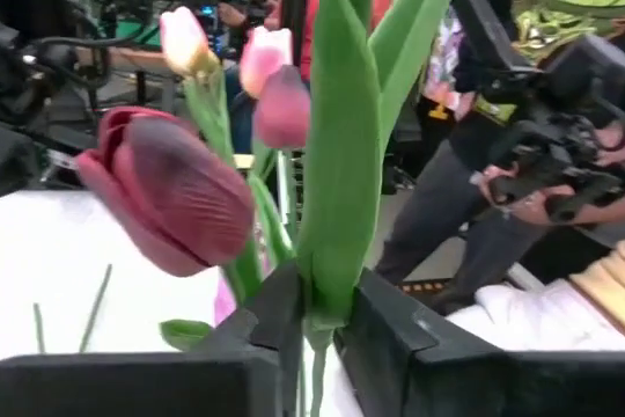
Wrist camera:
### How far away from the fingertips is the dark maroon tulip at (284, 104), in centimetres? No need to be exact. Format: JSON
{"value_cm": 10}

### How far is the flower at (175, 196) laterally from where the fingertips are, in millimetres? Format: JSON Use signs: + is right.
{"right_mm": -33}

